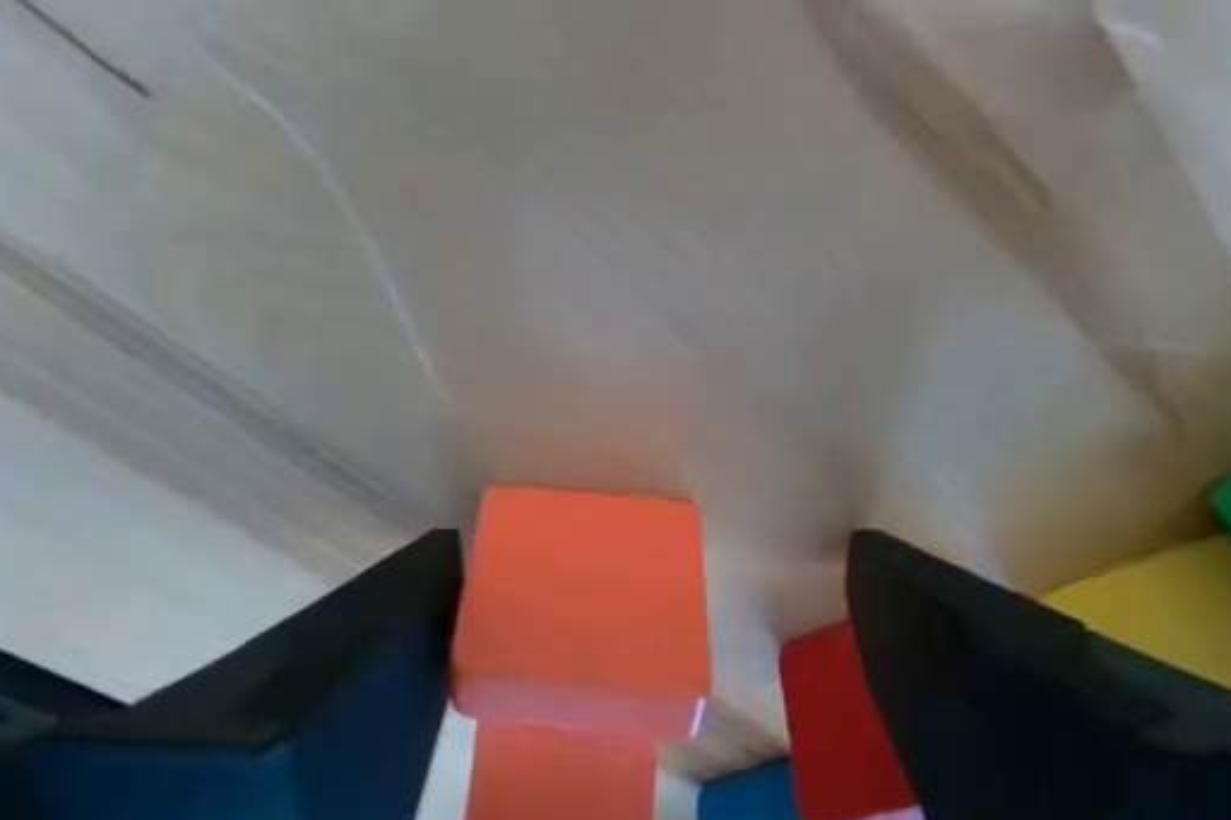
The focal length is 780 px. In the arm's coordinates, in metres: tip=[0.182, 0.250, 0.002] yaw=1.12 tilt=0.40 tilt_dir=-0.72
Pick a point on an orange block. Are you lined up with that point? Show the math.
Orange block: at (580, 599)
Spot straight below the gripper: (664, 559)
Offset right in the image ≈ -0.010 m
Offset up in the image ≈ 0.010 m (measured parallel to the ground, though from here the point appears below the landing spot)
Image right, in the arm's axes = (cos(yaw), sin(yaw)) = (cos(1.12), sin(1.12)) = (0.436, 0.900)
Image up, in the arm's axes = (-sin(yaw), cos(yaw)) = (-0.900, 0.436)
Move = offset right × image right + offset up × image up = -0.010 × (0.436, 0.900) + 0.010 × (-0.900, 0.436) = (-0.013, -0.005) m
Target = tip + move = (0.182, 0.250) + (-0.013, -0.005) = (0.169, 0.245) m
Distance to move = √((-0.013)² + (-0.005)²) = 0.014 m
Lined up (within 0.02 m)? 0.014 < 0.02, so yes
